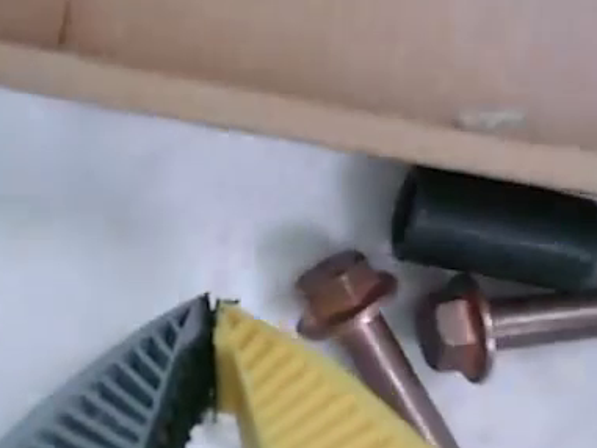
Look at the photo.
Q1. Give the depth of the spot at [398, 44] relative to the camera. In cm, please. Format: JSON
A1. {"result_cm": 20.8}

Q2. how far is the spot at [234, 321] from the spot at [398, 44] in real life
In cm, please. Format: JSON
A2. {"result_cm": 11.3}

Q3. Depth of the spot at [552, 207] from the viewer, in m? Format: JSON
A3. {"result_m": 0.199}

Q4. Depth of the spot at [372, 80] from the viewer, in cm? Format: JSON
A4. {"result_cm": 20.6}

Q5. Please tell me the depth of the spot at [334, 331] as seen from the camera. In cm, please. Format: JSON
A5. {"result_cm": 18.8}

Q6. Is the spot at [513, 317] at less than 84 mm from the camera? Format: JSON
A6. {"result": false}

